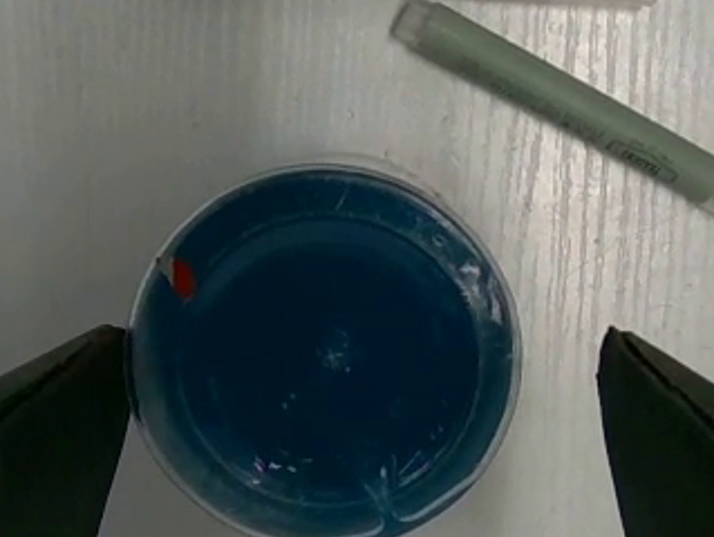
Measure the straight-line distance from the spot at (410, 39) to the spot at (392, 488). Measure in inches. About 4.1 in.
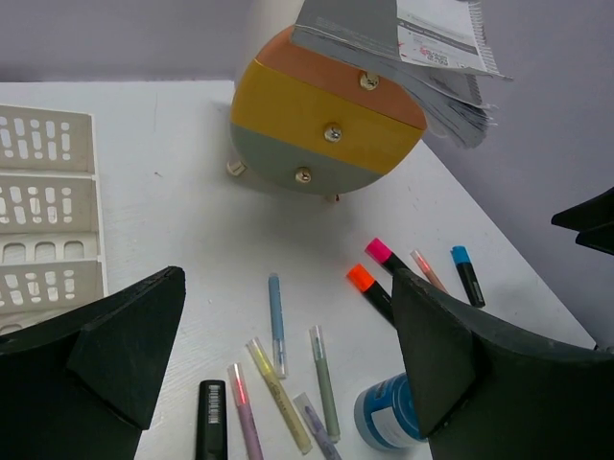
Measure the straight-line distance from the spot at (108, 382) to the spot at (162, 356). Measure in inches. About 1.4 in.
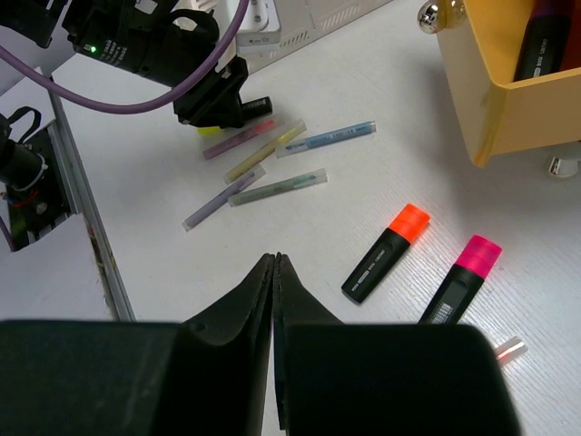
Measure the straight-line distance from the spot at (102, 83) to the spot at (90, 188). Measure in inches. About 8.9 in.
